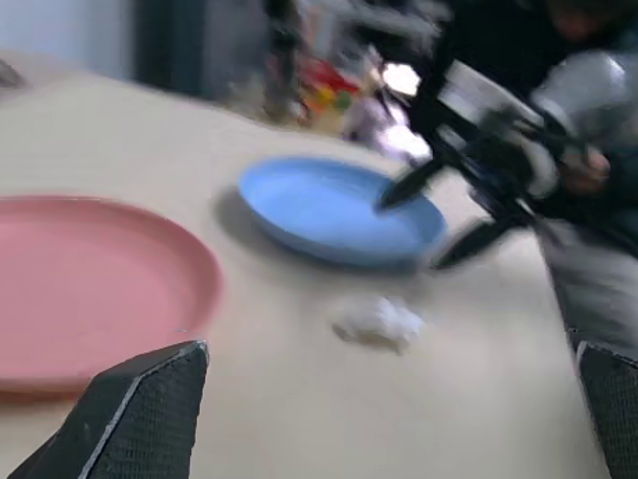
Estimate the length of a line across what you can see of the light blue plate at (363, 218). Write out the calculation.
Physical size ≈ 18.2 cm
Endpoints: (239, 188), (441, 238)
Size in the image = √((441 - 239)² + (238 - 188)²) = 208 px
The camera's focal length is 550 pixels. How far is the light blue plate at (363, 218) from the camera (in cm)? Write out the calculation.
Distance from the camera = focal length · physical size / size in the image = 550 · 18.2 / 208 = 48.1 cm
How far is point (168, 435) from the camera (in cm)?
8.1
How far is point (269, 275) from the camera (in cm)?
39.8
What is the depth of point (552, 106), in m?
0.363
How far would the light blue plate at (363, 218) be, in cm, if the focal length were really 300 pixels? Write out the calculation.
Distance from the camera = focal length · physical size / size in the image = 300 · 18.2 / 208 = 26.2 cm
